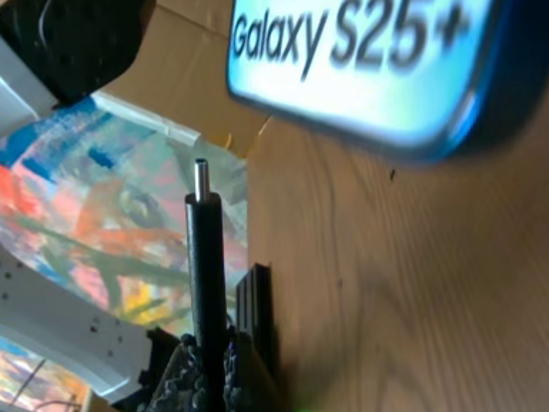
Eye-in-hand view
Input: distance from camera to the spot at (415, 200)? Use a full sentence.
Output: From the viewpoint of this photo, the spot at (415, 200) is 437mm away.
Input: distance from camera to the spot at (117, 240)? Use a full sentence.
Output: From the viewpoint of this photo, the spot at (117, 240) is 1130mm away.
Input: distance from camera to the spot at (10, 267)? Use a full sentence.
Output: From the viewpoint of this photo, the spot at (10, 267) is 370mm away.
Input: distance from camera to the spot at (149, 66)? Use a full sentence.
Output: From the viewpoint of this photo, the spot at (149, 66) is 824mm away.
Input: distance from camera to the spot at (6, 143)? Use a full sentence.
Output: From the viewpoint of this photo, the spot at (6, 143) is 931mm away.
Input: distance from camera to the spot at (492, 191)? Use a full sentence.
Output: From the viewpoint of this photo, the spot at (492, 191) is 366mm away.
